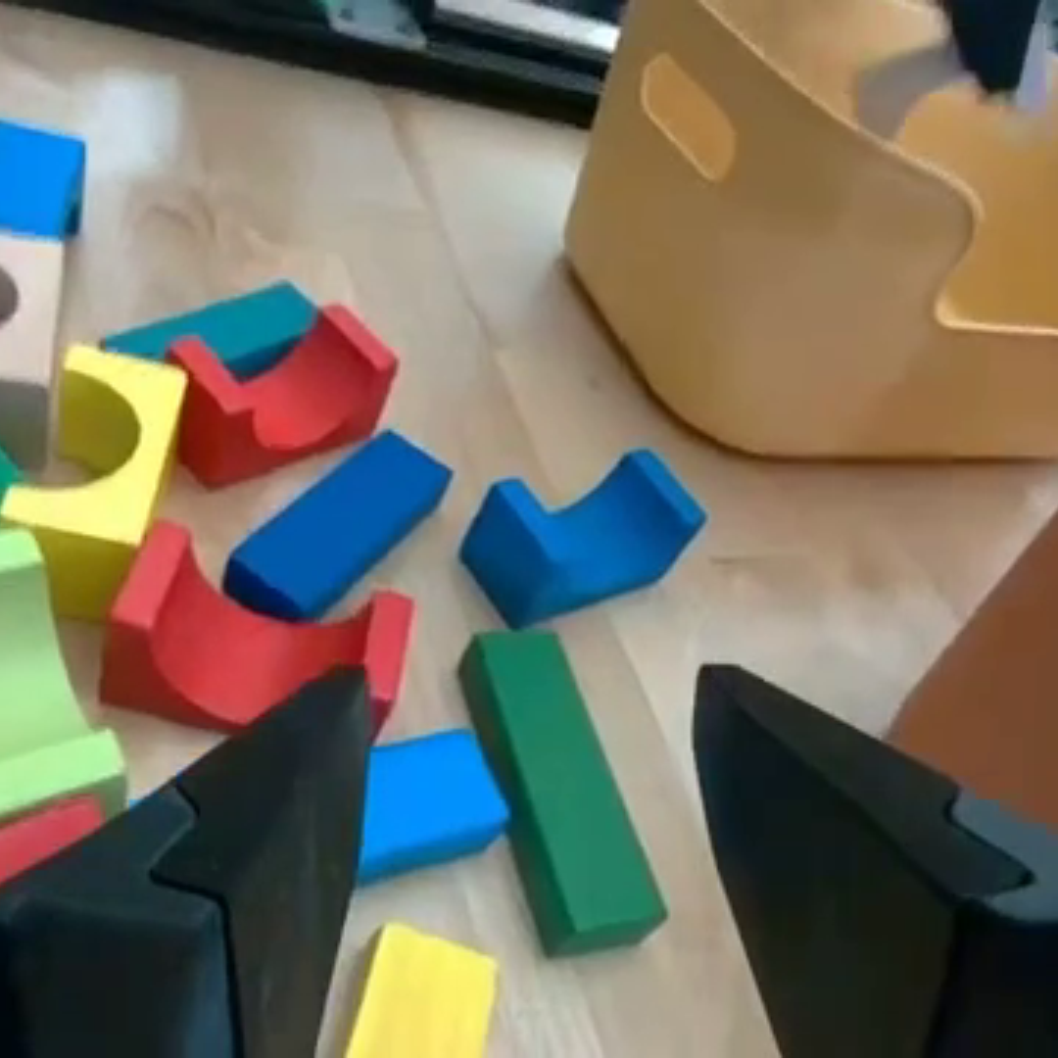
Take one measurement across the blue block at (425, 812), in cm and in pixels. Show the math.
Actual span ~ 2.5 cm
Opposite edges: (406, 742), (438, 861)
Apparent span = sqrt((438 - 406)**2 + (861 - 742)**2) = 123 px
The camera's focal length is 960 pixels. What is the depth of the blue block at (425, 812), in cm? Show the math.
Distance from the camera = focal length * actual span / apparent span = 960 * 2.5 / 123 = 19.5 cm
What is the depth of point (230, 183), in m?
0.368
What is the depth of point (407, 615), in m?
0.211
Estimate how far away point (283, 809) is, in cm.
7.1
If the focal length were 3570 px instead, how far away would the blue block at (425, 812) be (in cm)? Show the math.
Distance from the camera = focal length * actual span / apparent span = 3570 * 2.5 / 123 = 72.6 cm
